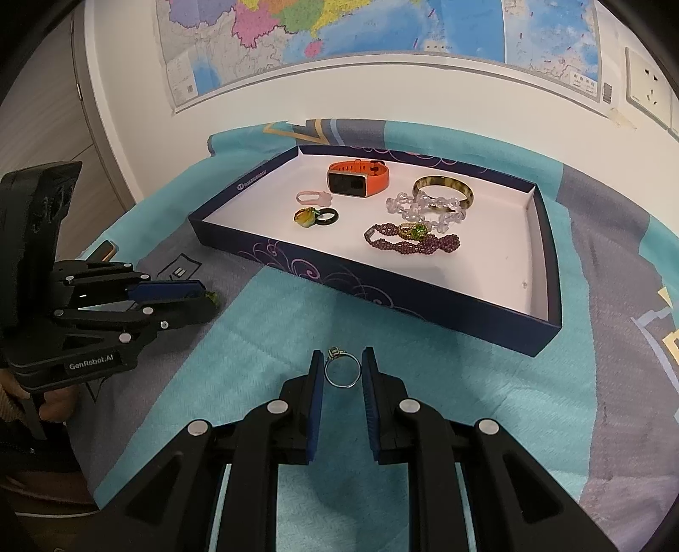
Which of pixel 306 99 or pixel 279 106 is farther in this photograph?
pixel 279 106

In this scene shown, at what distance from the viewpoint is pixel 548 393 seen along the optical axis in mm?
102

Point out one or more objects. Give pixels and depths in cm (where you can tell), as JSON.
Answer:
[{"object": "silver ring", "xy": [341, 369]}, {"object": "dark blue tray", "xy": [394, 292], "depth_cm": 14.1}, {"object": "map", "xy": [339, 33]}, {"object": "orange smartwatch", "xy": [356, 178], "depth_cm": 23.0}]

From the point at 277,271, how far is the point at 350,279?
6.5 cm

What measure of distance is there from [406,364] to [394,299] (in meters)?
0.04

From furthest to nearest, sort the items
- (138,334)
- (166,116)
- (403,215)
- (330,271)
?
1. (166,116)
2. (403,215)
3. (330,271)
4. (138,334)

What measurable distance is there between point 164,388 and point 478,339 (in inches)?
7.73

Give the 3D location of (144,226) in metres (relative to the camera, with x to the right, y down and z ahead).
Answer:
(-0.289, -0.098, 0.292)

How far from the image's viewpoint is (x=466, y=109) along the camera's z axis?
9.73 inches

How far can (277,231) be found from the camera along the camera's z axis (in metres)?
0.22

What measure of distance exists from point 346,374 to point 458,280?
0.319 ft

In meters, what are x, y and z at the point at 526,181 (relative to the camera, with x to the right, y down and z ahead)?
(0.187, -0.113, 0.195)

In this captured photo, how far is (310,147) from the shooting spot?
30.1 centimetres

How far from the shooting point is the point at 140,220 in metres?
0.31

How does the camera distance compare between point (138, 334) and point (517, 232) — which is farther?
point (517, 232)

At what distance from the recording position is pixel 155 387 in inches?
5.24

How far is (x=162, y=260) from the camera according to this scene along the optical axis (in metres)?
0.23

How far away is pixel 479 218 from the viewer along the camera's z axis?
0.674 ft
